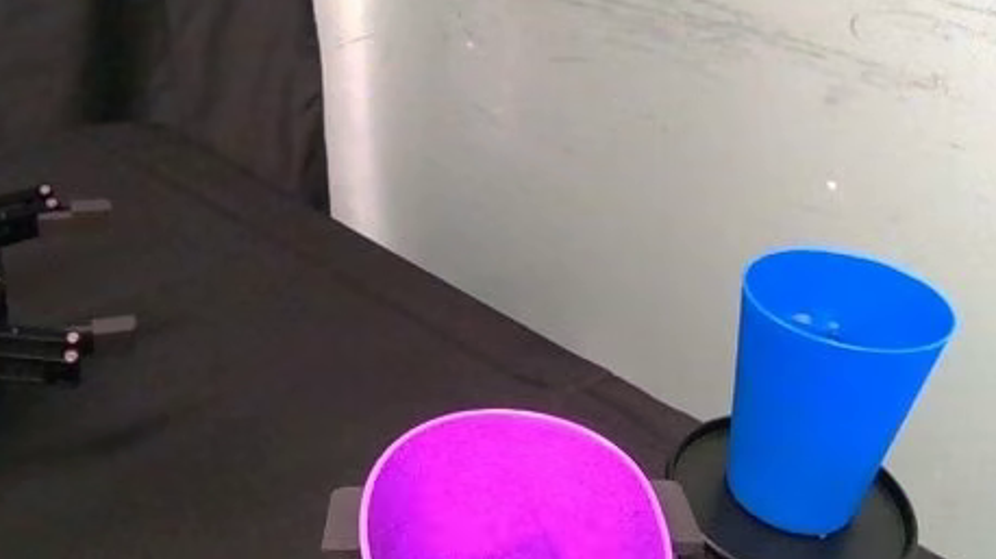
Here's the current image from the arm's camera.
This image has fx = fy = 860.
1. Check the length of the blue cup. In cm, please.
9.5 cm
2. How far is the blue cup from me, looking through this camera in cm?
30.1 cm
